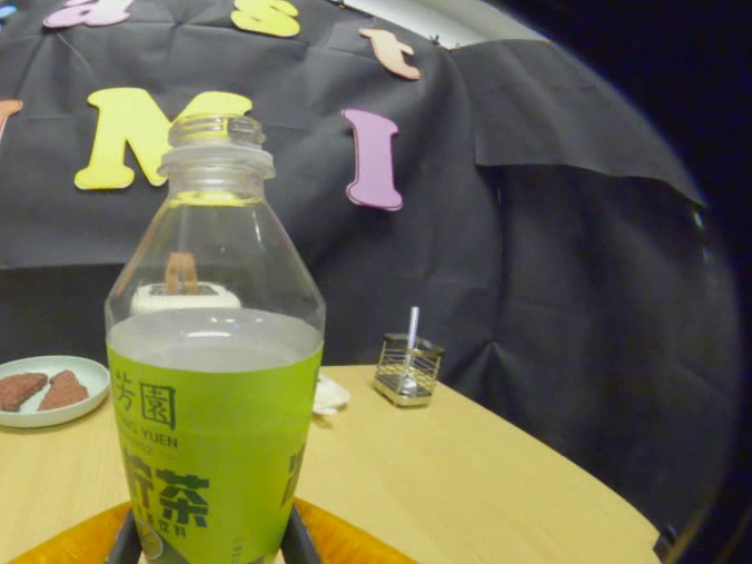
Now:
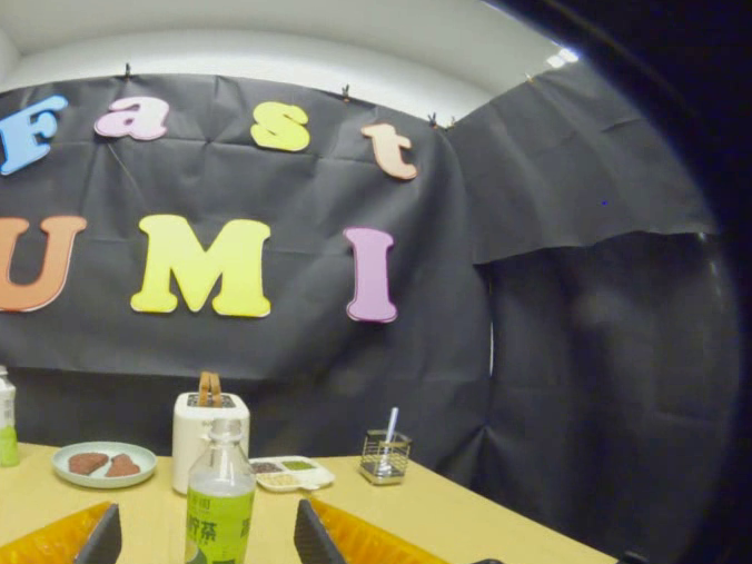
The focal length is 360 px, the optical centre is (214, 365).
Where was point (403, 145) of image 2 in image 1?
[405, 50]
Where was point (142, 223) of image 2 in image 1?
[92, 97]
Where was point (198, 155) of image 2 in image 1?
[166, 35]
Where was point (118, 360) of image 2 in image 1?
[58, 253]
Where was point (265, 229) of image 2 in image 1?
[246, 102]
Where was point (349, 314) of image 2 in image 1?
[350, 196]
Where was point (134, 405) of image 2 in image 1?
[80, 308]
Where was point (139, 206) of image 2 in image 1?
[89, 82]
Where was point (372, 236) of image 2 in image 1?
[374, 120]
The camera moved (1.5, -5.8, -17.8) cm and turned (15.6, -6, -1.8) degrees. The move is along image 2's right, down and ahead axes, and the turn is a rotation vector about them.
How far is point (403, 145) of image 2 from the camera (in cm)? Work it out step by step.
In image 1: (405, 50)
Lens distortion: too large to triangulate
Estimated depth ≈ 84.5 cm
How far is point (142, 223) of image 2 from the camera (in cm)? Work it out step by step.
In image 1: (92, 97)
Lens distortion: too large to triangulate
Estimated depth ≈ 78.5 cm
